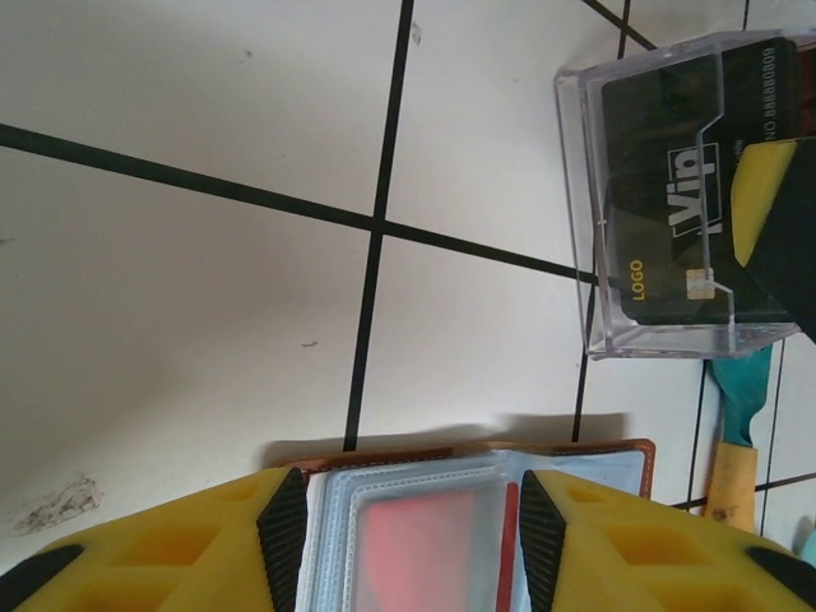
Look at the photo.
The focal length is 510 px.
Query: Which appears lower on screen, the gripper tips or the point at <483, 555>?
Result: the point at <483, 555>
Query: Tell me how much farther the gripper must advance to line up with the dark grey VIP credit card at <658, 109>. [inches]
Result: ~4.5 inches
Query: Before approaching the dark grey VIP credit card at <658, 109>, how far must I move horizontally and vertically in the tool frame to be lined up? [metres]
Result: 0.084 metres to the right, then 0.058 metres up
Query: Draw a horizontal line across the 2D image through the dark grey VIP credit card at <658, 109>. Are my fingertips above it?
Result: no
